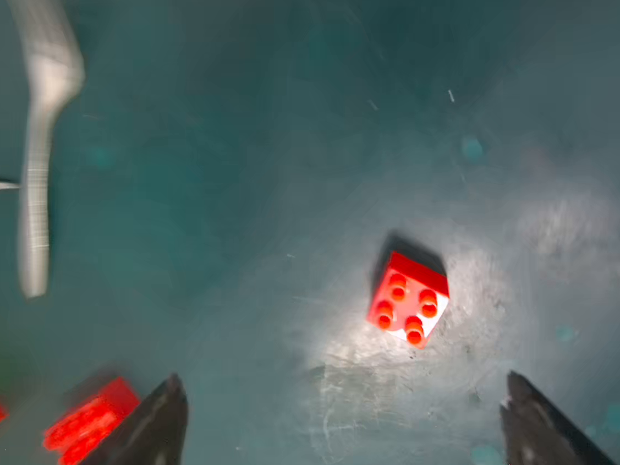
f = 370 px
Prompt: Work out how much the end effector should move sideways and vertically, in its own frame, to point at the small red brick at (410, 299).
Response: 3.6 cm to the right and 4.0 cm down

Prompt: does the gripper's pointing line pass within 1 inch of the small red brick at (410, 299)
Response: No

